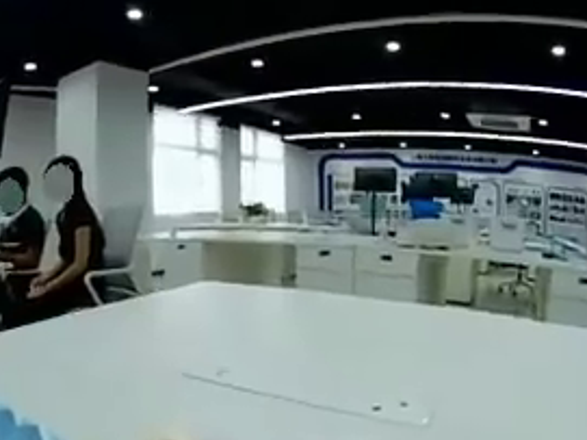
- What's the distance from my viewpoint to point <481, 14>? Answer in meters. Use a full sentence.
- Along the camera's viewing axis, point <481, 14> is 3.50 m out.
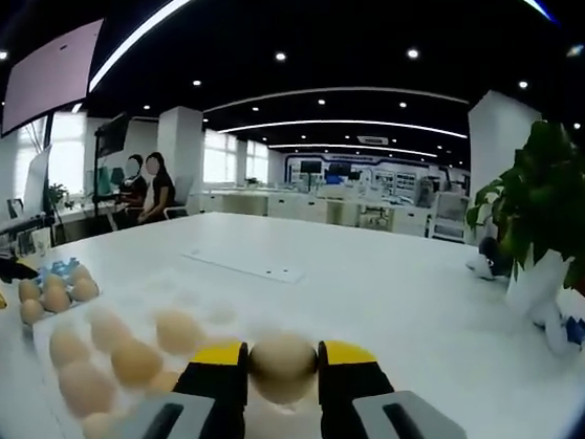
- What's the distance from my viewpoint to the flat white strip located at <241, 263>? Answer in meters. Use a full sentence.
- Along the camera's viewing axis, the flat white strip located at <241, 263> is 0.44 m out.
